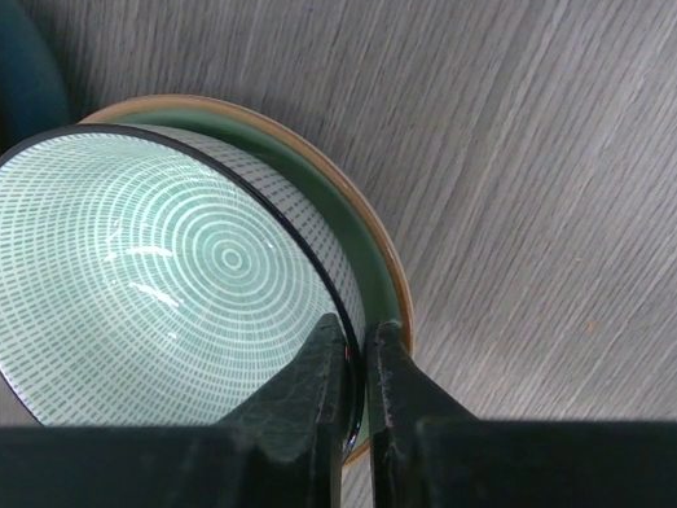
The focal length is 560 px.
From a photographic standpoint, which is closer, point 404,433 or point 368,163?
point 404,433

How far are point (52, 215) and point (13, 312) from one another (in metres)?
0.030

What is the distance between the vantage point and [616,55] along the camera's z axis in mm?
162

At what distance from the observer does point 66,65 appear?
0.213m

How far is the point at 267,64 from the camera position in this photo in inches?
7.57

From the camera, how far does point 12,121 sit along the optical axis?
0.520 feet

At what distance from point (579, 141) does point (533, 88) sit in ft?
0.072

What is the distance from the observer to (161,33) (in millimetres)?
199

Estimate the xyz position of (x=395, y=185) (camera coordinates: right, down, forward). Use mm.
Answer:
(20, -23, 194)

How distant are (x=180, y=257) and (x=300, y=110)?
6.5 cm

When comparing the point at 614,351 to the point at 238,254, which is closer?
the point at 238,254

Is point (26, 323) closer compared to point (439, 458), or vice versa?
point (439, 458)

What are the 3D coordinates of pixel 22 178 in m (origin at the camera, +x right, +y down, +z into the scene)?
(-0.077, -0.018, 0.141)

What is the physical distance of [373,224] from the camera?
136 mm

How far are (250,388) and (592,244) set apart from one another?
120 millimetres

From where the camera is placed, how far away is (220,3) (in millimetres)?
190

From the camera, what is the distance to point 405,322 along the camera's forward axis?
0.143m

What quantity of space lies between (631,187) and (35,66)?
0.613 feet

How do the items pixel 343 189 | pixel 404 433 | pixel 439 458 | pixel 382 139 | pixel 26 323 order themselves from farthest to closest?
pixel 382 139 → pixel 26 323 → pixel 343 189 → pixel 404 433 → pixel 439 458

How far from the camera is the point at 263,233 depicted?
159 mm

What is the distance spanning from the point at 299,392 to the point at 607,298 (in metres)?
0.136

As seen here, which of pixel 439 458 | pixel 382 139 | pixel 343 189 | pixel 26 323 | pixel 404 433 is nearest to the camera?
pixel 439 458

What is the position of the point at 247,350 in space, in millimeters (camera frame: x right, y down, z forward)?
(-28, 30, 173)
